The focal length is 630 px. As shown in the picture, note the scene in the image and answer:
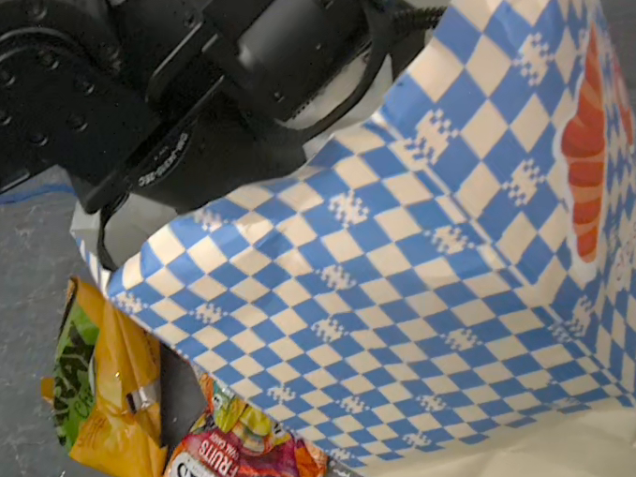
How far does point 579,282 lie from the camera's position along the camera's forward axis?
0.622 ft

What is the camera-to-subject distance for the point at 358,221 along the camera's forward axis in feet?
0.561

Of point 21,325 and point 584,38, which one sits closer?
point 584,38

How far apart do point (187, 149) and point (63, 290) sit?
0.493m

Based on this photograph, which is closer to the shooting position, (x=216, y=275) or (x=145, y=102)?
(x=216, y=275)

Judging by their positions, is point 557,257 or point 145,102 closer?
point 557,257

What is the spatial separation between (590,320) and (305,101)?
123 millimetres

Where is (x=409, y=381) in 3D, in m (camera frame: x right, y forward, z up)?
(0.031, 0.218, -0.046)

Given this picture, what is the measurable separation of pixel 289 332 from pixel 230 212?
0.148ft

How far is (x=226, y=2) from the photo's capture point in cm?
21.7

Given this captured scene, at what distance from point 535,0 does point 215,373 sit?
0.147 meters

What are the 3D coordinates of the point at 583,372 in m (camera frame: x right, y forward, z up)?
(0.086, 0.213, -0.041)

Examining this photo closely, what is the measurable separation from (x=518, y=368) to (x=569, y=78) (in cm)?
8.9

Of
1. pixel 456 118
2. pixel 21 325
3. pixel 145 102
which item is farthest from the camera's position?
pixel 21 325

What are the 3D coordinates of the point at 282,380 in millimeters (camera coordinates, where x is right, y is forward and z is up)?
(-13, 221, -47)

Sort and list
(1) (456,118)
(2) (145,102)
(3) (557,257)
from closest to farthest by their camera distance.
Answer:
(1) (456,118) → (3) (557,257) → (2) (145,102)

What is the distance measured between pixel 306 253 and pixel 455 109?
0.054 meters

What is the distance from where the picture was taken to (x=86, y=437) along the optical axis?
515mm

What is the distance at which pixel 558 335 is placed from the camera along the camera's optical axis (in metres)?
0.197

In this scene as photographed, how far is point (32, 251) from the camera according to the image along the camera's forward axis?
0.711 metres

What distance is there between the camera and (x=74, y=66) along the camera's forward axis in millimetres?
187

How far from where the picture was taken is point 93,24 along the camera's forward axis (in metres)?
0.189

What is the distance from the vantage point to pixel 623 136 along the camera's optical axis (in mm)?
213
